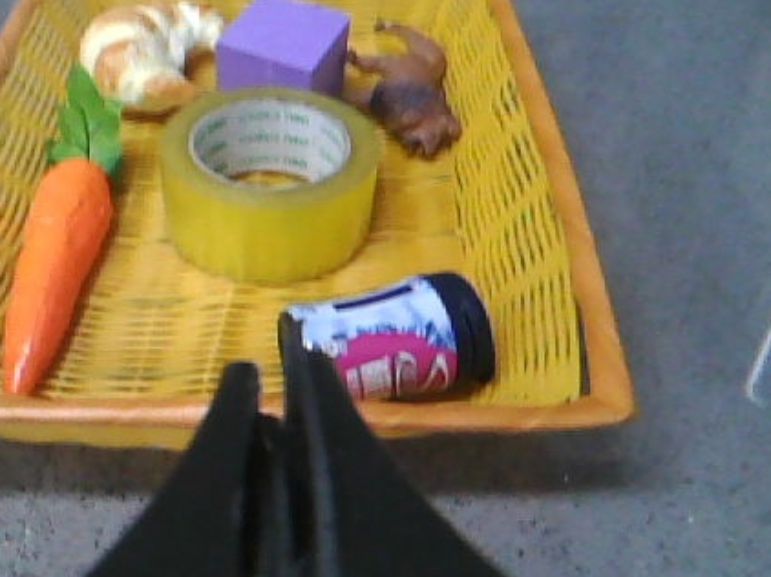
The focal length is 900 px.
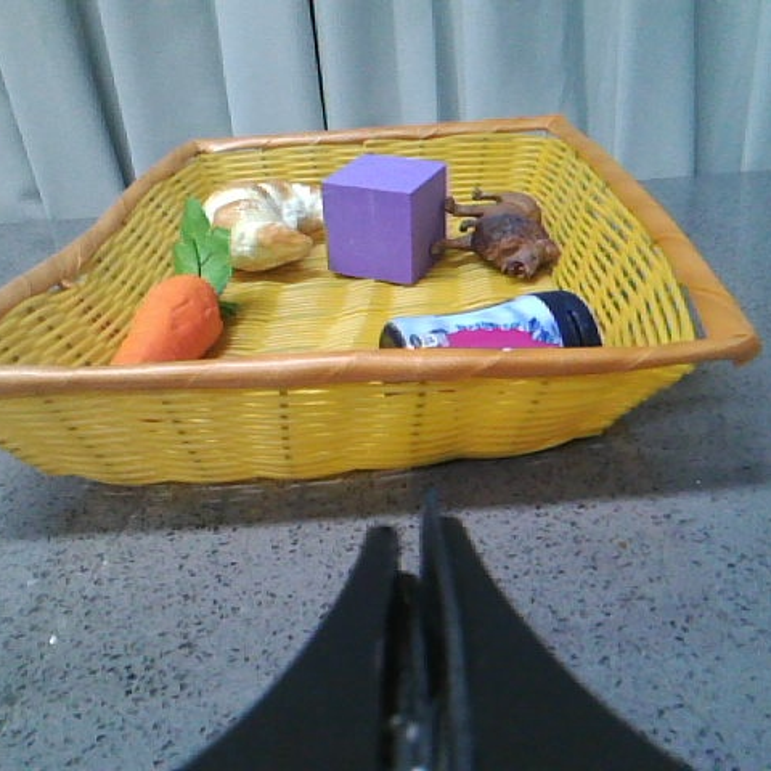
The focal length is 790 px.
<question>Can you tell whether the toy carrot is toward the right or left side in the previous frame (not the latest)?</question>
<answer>Left.</answer>
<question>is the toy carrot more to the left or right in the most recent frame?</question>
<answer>Left.</answer>
